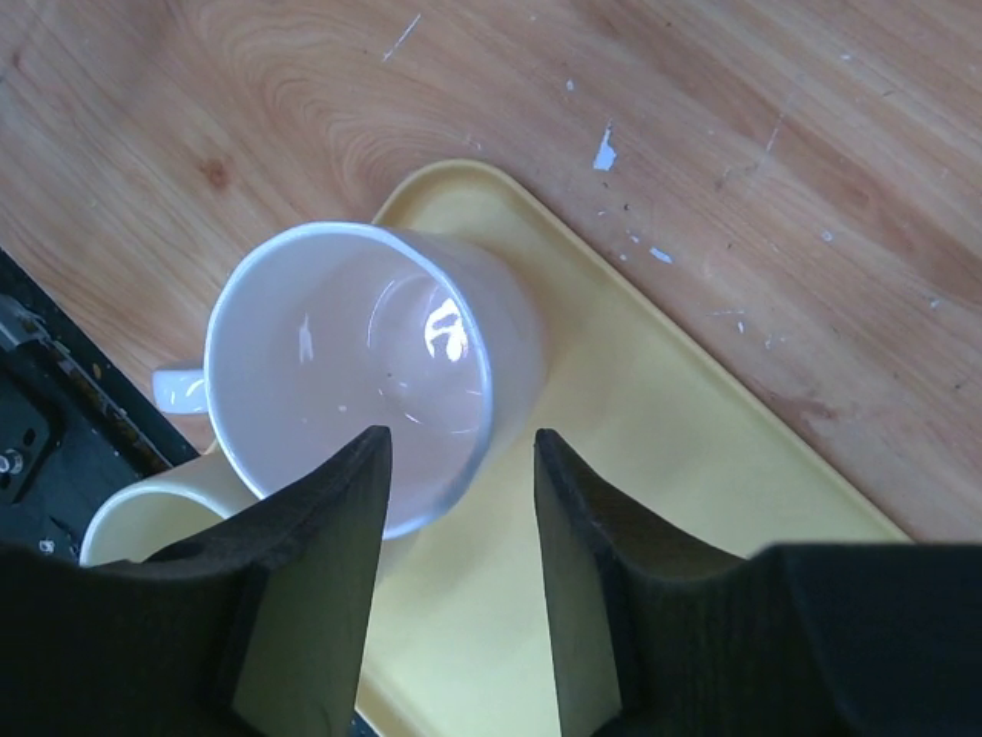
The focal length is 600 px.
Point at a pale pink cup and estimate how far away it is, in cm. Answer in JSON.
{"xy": [349, 326], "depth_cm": 23.3}
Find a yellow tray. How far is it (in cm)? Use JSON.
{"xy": [458, 660], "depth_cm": 26.4}
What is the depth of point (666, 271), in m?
0.22
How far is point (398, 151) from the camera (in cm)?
24.1
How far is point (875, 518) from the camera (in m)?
0.20
